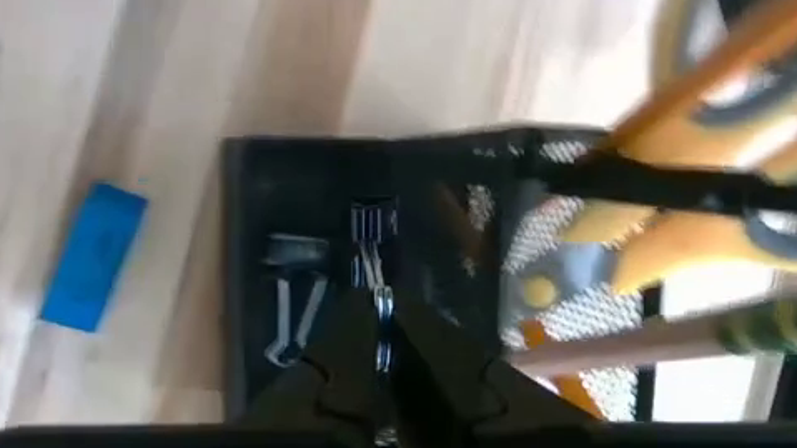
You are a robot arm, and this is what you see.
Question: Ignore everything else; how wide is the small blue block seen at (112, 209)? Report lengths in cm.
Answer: Roughly 1.8 cm.

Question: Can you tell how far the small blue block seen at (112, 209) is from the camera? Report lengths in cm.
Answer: Roughly 18.1 cm.

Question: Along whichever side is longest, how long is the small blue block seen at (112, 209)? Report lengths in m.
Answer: Roughly 0.048 m.

